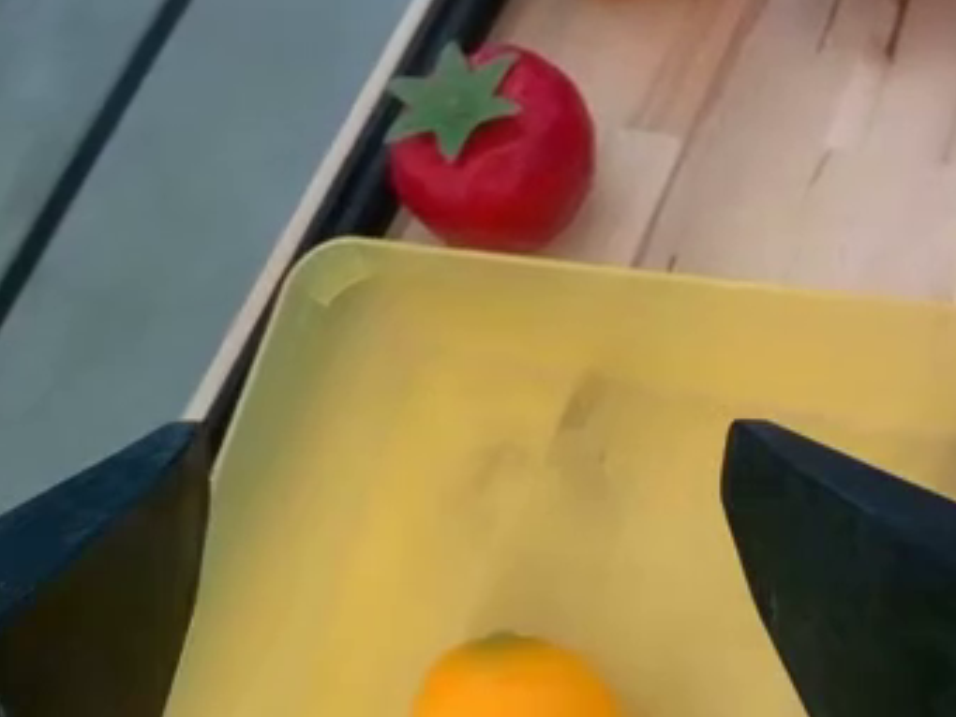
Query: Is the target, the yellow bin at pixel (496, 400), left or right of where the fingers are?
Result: right
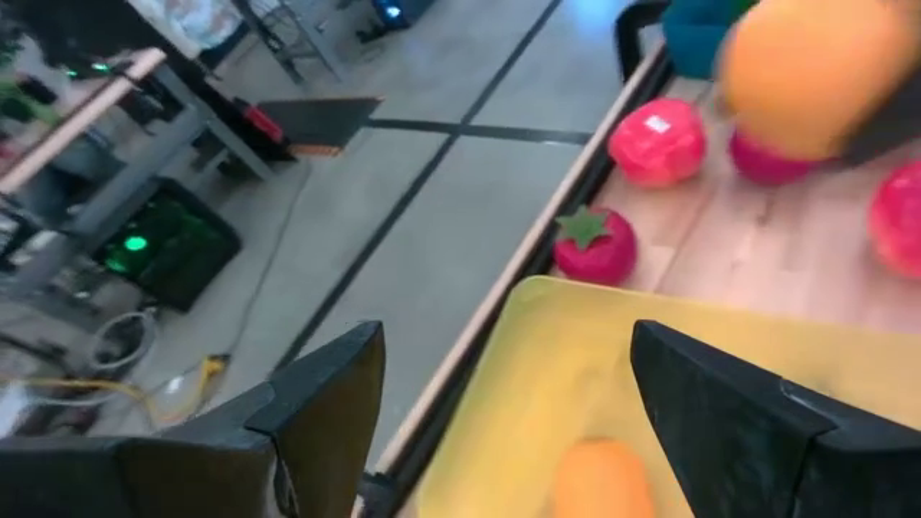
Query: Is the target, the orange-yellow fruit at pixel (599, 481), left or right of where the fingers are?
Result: right
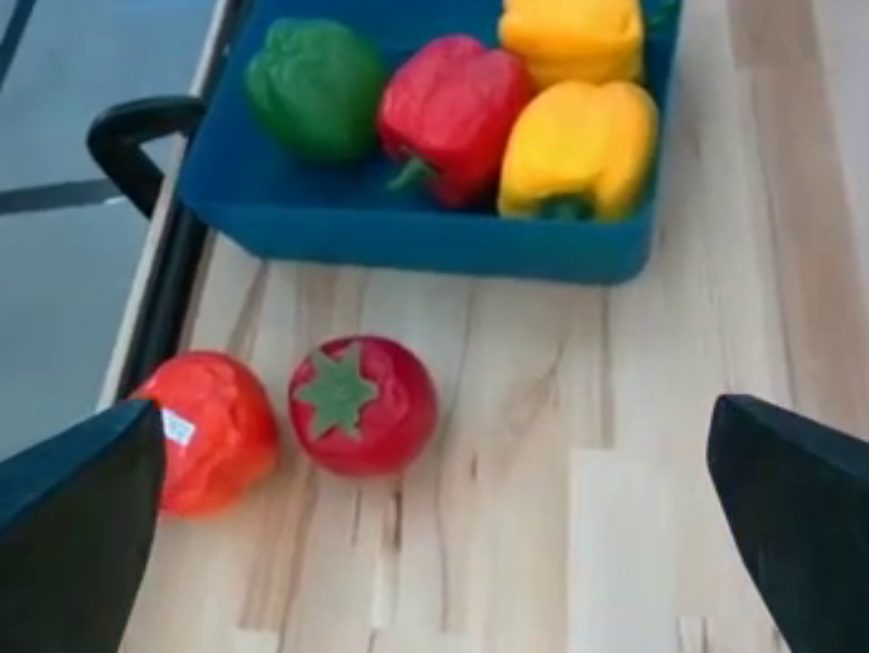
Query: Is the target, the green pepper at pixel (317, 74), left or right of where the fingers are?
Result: left
